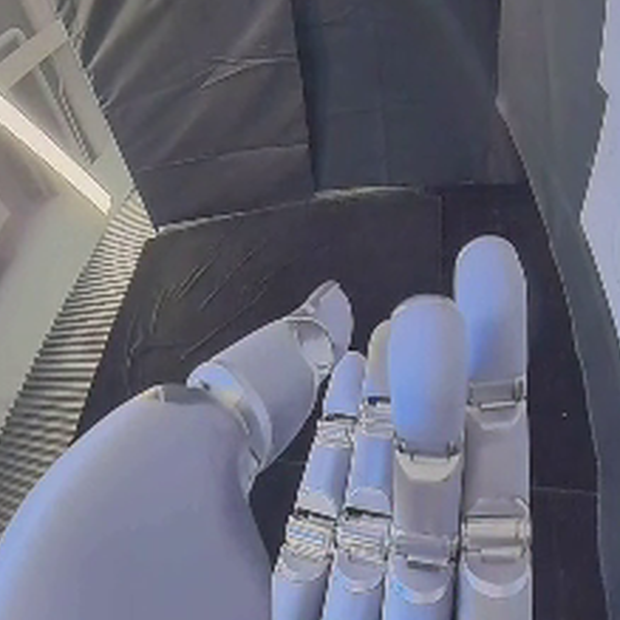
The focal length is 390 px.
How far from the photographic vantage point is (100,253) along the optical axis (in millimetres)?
1786

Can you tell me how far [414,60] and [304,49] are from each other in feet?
1.123

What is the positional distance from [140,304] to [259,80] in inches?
30.58

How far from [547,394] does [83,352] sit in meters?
1.599

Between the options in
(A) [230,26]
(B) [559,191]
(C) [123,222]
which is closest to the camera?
(B) [559,191]

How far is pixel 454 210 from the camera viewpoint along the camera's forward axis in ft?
4.381

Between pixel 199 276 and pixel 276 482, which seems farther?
pixel 199 276

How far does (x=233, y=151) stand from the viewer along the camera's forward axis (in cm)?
139.7

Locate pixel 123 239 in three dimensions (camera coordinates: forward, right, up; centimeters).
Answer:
(178.4, -90.0, 32.0)

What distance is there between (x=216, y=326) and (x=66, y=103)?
6.406ft

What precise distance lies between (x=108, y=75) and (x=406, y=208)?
3.575 ft

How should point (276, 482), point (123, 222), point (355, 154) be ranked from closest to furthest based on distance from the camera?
point (276, 482), point (355, 154), point (123, 222)

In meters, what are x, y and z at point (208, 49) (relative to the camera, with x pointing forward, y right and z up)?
(1.172, -0.294, 0.695)

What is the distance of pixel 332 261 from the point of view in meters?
1.287

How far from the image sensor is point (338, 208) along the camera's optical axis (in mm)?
1447

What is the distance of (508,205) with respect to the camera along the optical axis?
1317mm

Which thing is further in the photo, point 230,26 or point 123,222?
point 123,222

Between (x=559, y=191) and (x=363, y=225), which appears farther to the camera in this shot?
(x=363, y=225)

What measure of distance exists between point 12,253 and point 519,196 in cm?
224.9

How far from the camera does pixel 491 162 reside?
4.445 ft

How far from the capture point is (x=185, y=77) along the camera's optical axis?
1.224 m

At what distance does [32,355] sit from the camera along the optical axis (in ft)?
5.030

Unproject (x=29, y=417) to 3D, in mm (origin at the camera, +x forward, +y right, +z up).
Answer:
(1266, -1134, -292)
